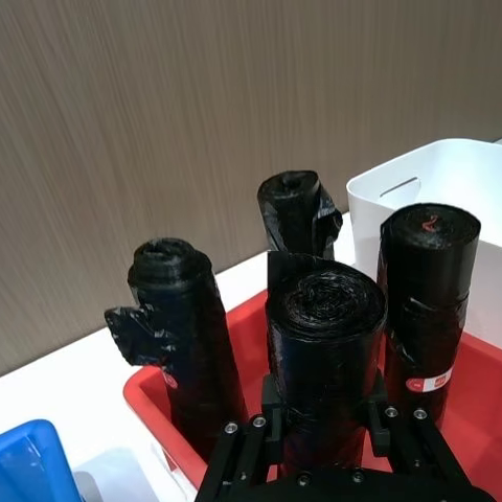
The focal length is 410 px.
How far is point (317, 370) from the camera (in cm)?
15.6
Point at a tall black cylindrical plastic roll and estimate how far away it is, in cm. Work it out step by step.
Pixel: (175, 332)
Endpoints: (131, 363), (228, 335)
Apparent size = √((228 − 131)² + (363 − 335)²) = 101 px
True size ≈ 5.0 cm
Distance from the camera = focal length × true size ÷ apparent size = 410 × 5.0 ÷ 101 = 20.3 cm
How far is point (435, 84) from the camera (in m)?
0.608
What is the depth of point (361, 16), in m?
0.473
